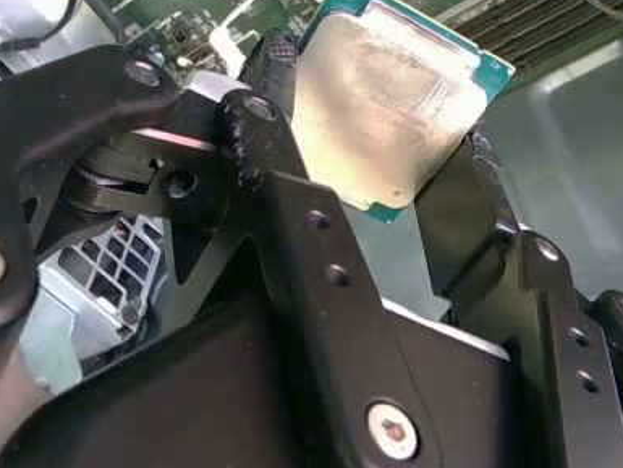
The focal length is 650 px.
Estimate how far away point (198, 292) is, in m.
0.097
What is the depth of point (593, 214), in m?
0.246
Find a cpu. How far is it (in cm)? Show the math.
Pixel: (387, 117)
Edge pixels: (301, 37), (452, 152)
Span in the image = sqrt((452 - 301)^2 + (152 - 37)^2) = 190 px
Actual span: about 4.4 cm
Distance from the camera = focal length * actual span / span in the image = 650 * 4.4 / 190 = 15.1 cm
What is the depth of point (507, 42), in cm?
30.8
